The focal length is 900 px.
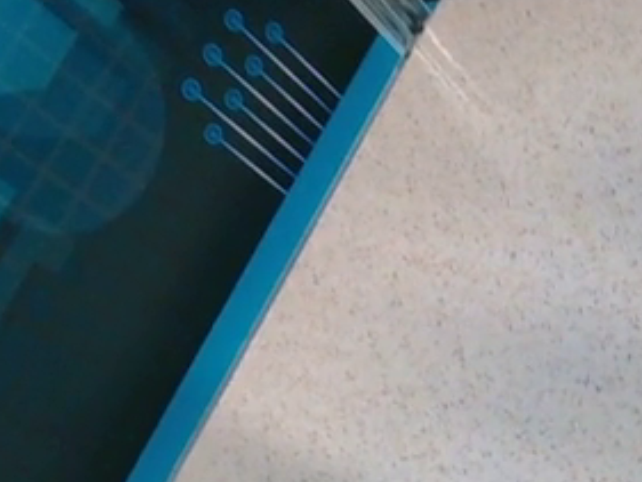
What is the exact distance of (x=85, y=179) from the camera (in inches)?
29.08

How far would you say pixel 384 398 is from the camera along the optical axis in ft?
2.041

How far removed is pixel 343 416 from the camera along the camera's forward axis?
63.8 centimetres

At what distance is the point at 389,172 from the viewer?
759mm

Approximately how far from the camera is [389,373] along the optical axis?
2.076ft

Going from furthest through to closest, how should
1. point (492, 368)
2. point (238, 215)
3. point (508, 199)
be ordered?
point (238, 215) > point (508, 199) > point (492, 368)

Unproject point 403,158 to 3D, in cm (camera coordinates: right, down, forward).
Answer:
(6.9, -6.7, 75.8)

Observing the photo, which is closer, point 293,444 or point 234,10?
point 293,444

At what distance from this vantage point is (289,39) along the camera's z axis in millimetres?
844

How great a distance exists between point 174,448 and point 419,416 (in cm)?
26.4

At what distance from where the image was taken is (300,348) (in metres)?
0.712

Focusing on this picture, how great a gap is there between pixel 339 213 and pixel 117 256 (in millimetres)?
191

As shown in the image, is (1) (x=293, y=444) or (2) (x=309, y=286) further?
(2) (x=309, y=286)

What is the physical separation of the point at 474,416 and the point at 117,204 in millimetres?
360

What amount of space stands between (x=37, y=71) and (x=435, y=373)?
38.2 cm

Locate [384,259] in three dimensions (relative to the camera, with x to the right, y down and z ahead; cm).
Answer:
(5.0, 1.5, 70.4)

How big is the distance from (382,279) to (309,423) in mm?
124

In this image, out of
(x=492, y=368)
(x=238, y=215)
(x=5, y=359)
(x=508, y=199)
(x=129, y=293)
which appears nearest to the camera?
(x=492, y=368)

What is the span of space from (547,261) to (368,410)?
161 millimetres

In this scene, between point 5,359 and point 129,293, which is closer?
point 5,359

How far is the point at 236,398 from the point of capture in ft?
2.398

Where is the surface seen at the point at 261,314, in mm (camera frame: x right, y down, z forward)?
(-51, 64, 774)

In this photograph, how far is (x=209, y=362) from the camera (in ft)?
2.613
